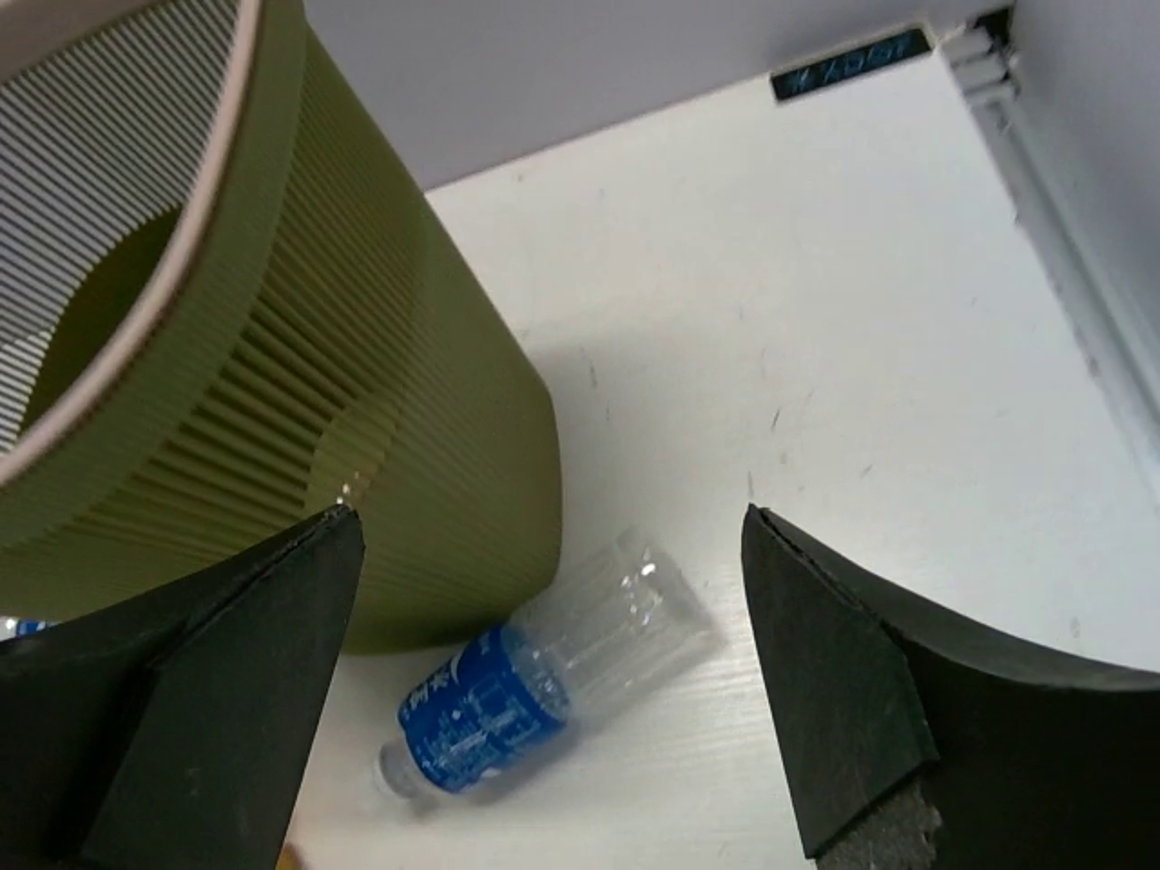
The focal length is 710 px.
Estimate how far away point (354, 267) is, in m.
0.248
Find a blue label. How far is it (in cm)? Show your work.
Pixel: (468, 720)
Edges: (413, 755), (523, 682)
Size in pixels = √((523 − 413)² + (755 − 682)²) = 132 px
Real size ≈ 6.8 cm
Distance = focal length × real size / size in pixels = 710 × 6.8 / 132 = 36.6 cm
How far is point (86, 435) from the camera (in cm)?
16.5
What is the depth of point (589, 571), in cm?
42.7
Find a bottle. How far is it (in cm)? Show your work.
Pixel: (622, 620)
Edges: (377, 784), (684, 581)
Size in pixels = √((684 − 377)² + (784 − 581)²) = 368 px
Real size ≈ 19.8 cm
Distance = focal length × real size / size in pixels = 710 × 19.8 / 368 = 38.2 cm
